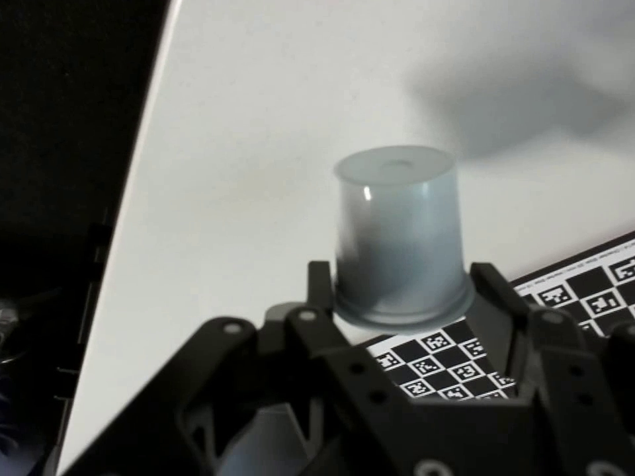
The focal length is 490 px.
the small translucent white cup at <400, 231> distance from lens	13.8 cm
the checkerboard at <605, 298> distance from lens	28.8 cm
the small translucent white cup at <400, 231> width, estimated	3.8 cm
